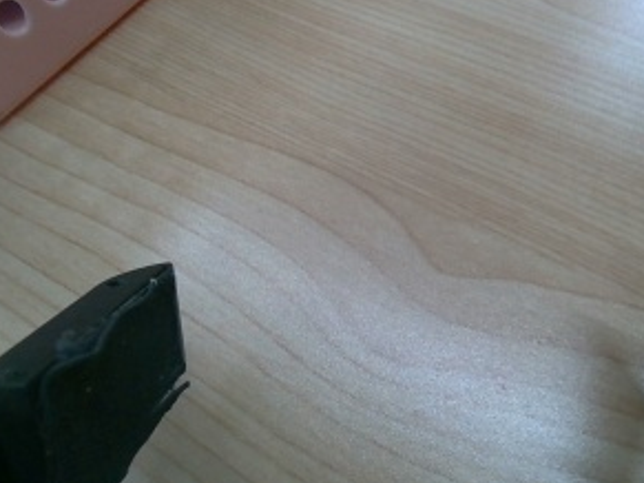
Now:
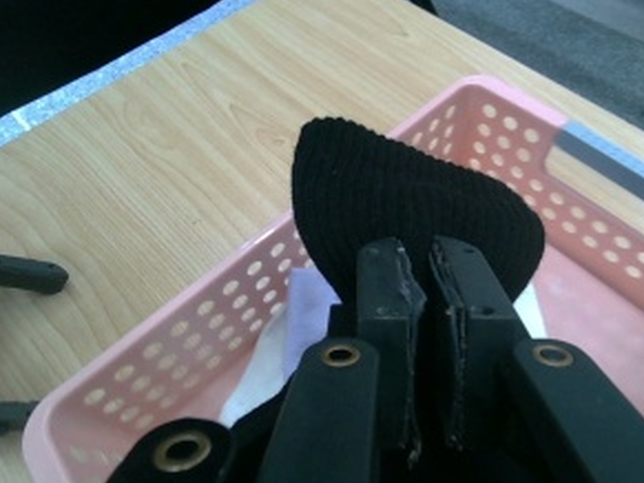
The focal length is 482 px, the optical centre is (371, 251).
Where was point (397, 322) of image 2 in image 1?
on the gripper
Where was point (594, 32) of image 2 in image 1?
out of view
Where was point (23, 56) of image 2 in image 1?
out of view
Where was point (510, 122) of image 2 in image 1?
out of view
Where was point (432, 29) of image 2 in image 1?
out of view
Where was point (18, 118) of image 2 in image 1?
out of view
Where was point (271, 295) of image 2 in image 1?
out of view
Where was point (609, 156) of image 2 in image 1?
out of view
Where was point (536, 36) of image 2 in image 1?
out of view
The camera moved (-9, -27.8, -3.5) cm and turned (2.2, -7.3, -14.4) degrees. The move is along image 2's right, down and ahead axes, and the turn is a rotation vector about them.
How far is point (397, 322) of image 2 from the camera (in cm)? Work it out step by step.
Match in image 1: it moves with the camera, so can't triangulate
Depth by eye ≈ 7.8 cm
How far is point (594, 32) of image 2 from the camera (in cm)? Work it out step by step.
Match in image 1: out of view, so can't triangulate
Depth by eye ≈ 138.6 cm
